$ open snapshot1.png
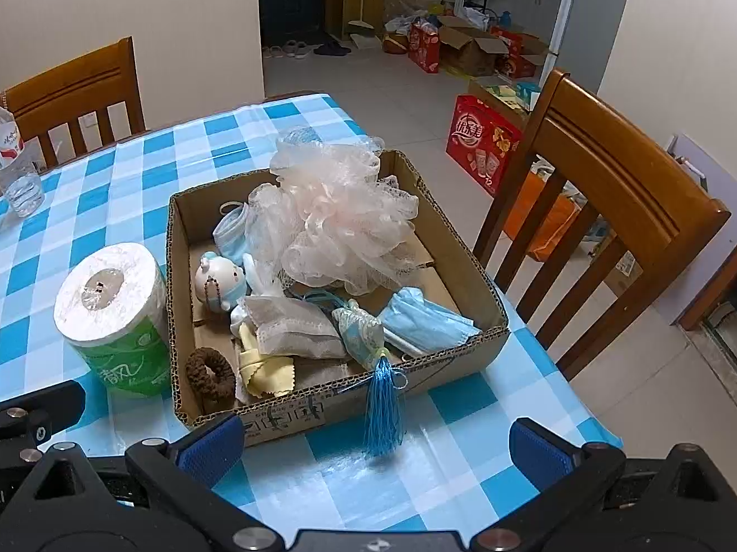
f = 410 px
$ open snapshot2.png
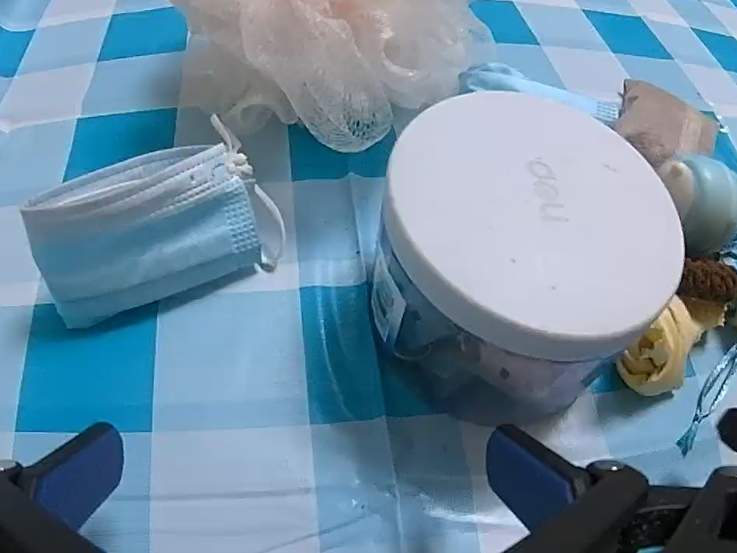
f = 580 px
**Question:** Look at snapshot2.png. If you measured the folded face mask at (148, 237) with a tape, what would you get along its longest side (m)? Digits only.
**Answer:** 0.088

